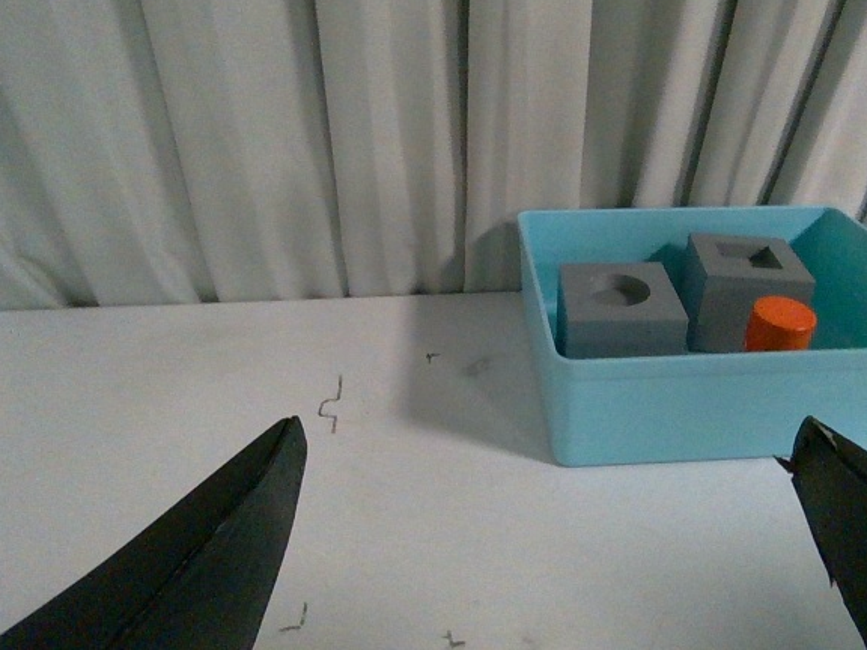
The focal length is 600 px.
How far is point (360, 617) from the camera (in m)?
0.341
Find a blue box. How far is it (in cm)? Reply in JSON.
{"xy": [678, 417], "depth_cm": 40.5}
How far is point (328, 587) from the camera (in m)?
0.358
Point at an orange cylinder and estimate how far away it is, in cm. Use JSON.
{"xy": [780, 325], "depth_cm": 43.3}
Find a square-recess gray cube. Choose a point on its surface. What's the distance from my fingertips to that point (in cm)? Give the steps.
Where the fingertips would meet: at (533, 424), depth ≈ 10.2 cm
Square-recess gray cube: at (620, 310), depth ≈ 44.9 cm
Ahead = object depth − fingertip depth = 44.9 − 10.2 = 34.7 cm
Right of the fingertips ≈ 9.5 cm
Down from the fingertips ≈ -1.2 cm
Straight-line distance = √(ahead² + right² + down²) = √(34.7² + 9.5² + (-1.2)²) = 36.0 cm
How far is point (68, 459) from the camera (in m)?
0.446
